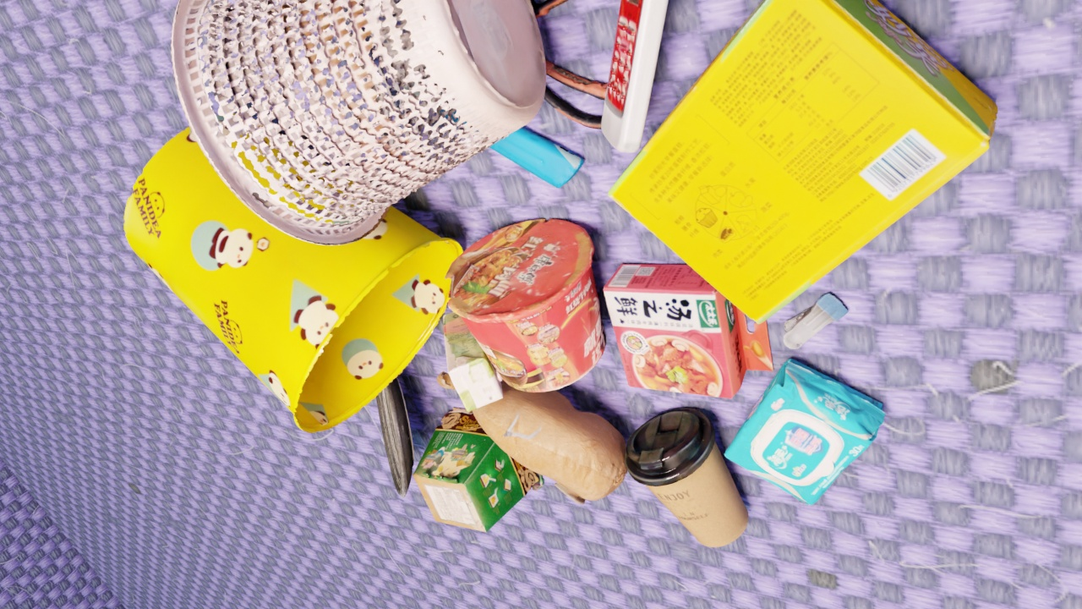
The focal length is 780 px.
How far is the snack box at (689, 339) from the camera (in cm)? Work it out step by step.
Edges: (613, 329), (768, 329)
Real span parallel to the image plane ≈ 13.7 cm
Apparent span = 768 − 613 = 155 px
Depth = focal length × real span / apparent span = 780 × 13.7 / 155 = 68.9 cm
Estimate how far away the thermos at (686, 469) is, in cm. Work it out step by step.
Edges: (661, 412), (715, 547)
Real span parallel to the image plane ≈ 14.3 cm
Apparent span = √((715 − 661)² + (547 − 412)²) = 145 px
Depth = focal length × real span / apparent span = 780 × 14.3 / 145 = 76.9 cm
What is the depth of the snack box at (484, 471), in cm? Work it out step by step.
Edges: (436, 428), (517, 502)
Real span parallel to the image plane ≈ 13.1 cm
Apparent span = √((517 − 436)² + (502 − 428)²) = 110 px
Depth = focal length × real span / apparent span = 780 × 13.1 / 110 = 92.9 cm
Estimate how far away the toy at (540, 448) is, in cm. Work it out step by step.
Edges: (481, 407), (612, 492)
Real span parallel to the image plane ≈ 16.1 cm
Apparent span = √((612 − 481)² + (492 − 407)²) = 156 px
Depth = focal length × real span / apparent span = 780 × 16.1 / 156 = 80.5 cm
